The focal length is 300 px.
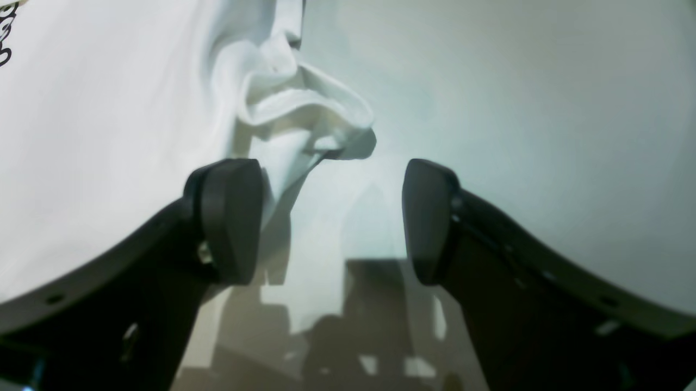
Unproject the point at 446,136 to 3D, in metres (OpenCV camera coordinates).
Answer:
(0.046, -0.028, 0.142)

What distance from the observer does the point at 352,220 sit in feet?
0.458

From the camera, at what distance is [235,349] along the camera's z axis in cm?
13.4

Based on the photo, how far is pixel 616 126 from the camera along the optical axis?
0.133 metres

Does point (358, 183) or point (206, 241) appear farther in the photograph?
point (358, 183)

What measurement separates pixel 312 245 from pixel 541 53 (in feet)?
0.472

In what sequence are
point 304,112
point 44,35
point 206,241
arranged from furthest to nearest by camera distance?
point 44,35, point 304,112, point 206,241

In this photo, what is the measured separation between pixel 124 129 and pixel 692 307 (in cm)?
25.6

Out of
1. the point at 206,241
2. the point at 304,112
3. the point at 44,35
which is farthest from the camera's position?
the point at 44,35

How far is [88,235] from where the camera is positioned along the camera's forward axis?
127mm

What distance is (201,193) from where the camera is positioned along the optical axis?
7.9 centimetres

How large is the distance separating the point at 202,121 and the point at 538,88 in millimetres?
151

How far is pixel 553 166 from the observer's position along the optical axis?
0.441 ft

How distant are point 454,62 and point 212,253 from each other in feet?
0.453

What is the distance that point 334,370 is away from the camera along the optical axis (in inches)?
5.14

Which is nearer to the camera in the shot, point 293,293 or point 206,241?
point 206,241

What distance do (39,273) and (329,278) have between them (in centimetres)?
12.4

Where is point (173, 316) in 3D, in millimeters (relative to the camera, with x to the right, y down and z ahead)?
(-44, 30, 74)

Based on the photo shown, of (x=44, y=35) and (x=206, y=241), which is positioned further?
(x=44, y=35)

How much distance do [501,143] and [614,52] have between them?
2.78 inches

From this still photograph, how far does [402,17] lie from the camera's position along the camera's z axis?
152 millimetres

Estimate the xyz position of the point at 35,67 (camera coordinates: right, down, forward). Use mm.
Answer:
(-169, -69, 157)

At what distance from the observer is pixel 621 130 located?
0.436ft
